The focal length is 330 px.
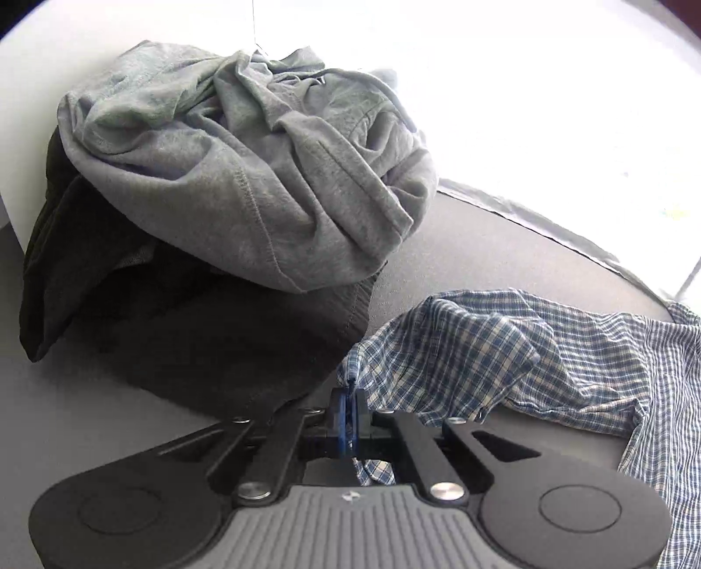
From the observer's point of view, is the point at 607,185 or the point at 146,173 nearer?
the point at 146,173

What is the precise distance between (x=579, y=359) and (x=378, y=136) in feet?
0.893

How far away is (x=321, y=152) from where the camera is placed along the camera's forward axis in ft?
0.488

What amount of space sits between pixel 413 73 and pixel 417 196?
39.9cm

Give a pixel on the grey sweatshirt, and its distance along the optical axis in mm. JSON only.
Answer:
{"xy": [245, 175], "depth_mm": 138}

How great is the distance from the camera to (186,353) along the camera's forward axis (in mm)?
208

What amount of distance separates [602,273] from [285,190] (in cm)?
47.8

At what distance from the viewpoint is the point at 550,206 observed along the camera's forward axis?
459 millimetres

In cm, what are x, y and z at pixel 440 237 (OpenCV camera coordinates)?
(11.3, -10.2, 38.8)

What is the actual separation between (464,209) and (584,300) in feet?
0.721

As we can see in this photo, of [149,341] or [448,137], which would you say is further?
[448,137]

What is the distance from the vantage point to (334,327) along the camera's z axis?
0.232 m

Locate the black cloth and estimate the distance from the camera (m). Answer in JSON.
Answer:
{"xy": [196, 342], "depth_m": 0.206}

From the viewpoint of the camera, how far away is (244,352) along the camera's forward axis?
8.54 inches

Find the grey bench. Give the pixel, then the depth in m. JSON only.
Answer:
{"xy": [504, 245], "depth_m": 0.393}

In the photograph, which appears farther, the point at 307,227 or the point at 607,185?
the point at 607,185

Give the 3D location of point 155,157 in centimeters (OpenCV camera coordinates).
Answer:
(-10.1, -8.5, 13.4)

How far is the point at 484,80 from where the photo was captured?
15.11 inches

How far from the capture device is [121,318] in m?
0.196

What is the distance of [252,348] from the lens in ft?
0.715
